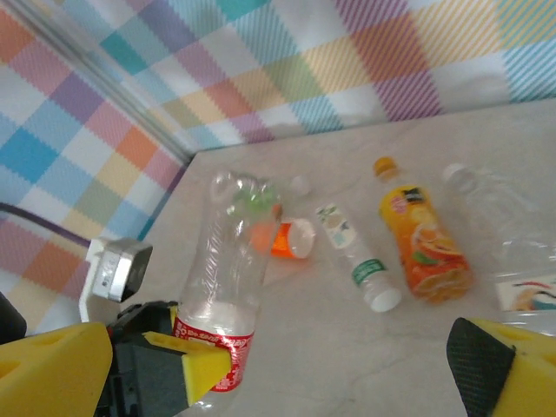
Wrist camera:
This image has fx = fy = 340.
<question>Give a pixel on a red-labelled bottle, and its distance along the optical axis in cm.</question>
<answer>[224, 278], 25.3 centimetres</answer>
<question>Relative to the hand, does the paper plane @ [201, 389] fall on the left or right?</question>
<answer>The camera can't see the paper plane from here.</answer>
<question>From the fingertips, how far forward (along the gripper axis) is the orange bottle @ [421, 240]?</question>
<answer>23.9 centimetres.</answer>
